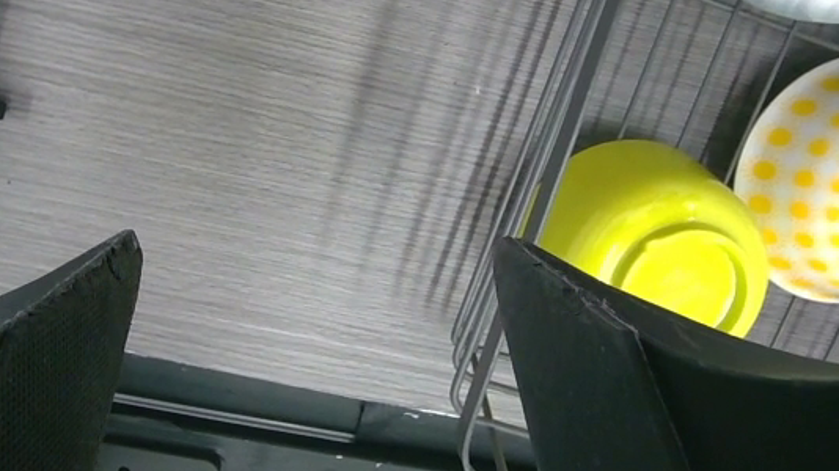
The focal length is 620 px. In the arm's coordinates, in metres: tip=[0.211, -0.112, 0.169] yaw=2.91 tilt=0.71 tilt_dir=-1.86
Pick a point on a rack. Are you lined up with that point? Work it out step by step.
Rack: at (666, 58)
Going straight down, the gripper lands at: (309, 160)
Error right in the image ≈ 0.177 m
Error up in the image ≈ 0.051 m
Image right, in the arm's axes = (cos(yaw), sin(yaw)) = (cos(2.91), sin(2.91)) = (-0.973, 0.230)
Image up, in the arm's axes = (-sin(yaw), cos(yaw)) = (-0.230, -0.973)
Move = error right × image right + error up × image up = 0.177 × (-0.973, 0.230) + 0.051 × (-0.230, -0.973) = (-0.184, -0.009) m
Goal = tip + move = (0.211, -0.112) + (-0.184, -0.009) = (0.027, -0.121) m
Length of the move = √((-0.184)² + (-0.009)²) = 0.184 m
Lined up (within 0.02 m)? 0.184 ≥ 0.02, so no
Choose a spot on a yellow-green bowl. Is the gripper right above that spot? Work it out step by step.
Yellow-green bowl: at (641, 219)
Going straight down, the gripper lands at: (309, 160)
Error right in the image ≈ 0.131 m
Error up in the image ≈ -0.013 m
Image right, in the arm's axes = (cos(yaw), sin(yaw)) = (cos(2.91), sin(2.91)) = (-0.973, 0.230)
Image up, in the arm's axes = (-sin(yaw), cos(yaw)) = (-0.230, -0.973)
Move = error right × image right + error up × image up = 0.131 × (-0.973, 0.230) + (-0.013) × (-0.230, -0.973) = (-0.124, 0.043) m
Goal = tip + move = (0.211, -0.112) + (-0.124, 0.043) = (0.087, -0.069) m
Length of the move = √((-0.124)² + 0.043²) = 0.131 m
Lined up (within 0.02 m)? 0.131 ≥ 0.02, so no
